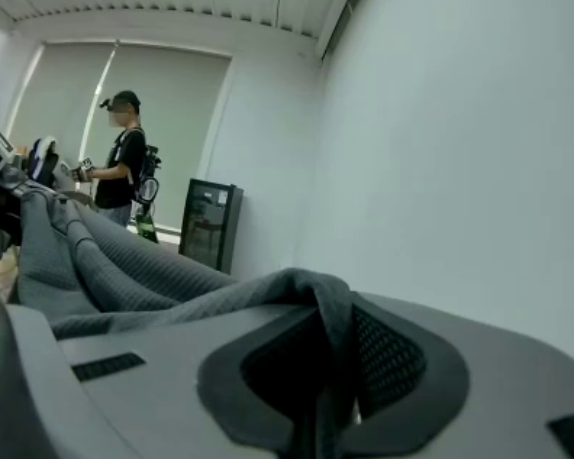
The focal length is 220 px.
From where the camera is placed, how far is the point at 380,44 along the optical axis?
668mm

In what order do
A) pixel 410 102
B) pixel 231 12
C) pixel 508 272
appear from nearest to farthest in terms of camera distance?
pixel 508 272, pixel 410 102, pixel 231 12

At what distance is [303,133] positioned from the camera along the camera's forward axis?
2.13 m

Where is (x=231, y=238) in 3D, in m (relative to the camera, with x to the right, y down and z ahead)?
(-0.509, 0.084, 2.058)

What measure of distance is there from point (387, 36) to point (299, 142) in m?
1.57

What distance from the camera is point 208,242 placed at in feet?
6.05

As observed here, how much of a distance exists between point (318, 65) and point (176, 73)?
1647 millimetres

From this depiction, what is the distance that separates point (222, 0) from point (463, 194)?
2679 mm

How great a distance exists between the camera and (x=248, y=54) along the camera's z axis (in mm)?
1996

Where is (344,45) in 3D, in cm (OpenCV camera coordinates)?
(38.1, -144.0, 130.0)

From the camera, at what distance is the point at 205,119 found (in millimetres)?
2174

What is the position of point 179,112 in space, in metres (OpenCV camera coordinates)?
(-1.243, -1.210, 2.158)

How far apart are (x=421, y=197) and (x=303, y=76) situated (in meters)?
2.28

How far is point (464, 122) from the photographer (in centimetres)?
29.6

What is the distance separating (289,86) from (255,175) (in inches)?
41.21

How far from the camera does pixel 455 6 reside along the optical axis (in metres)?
0.24

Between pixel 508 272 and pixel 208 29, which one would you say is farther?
pixel 208 29

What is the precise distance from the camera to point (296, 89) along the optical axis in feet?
6.78

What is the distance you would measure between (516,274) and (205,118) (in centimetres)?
263.1

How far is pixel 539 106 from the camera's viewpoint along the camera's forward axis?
5.53 inches

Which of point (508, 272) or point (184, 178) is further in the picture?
point (184, 178)

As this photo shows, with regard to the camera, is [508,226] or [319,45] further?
[319,45]

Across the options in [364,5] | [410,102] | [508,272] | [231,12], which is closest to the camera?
[508,272]
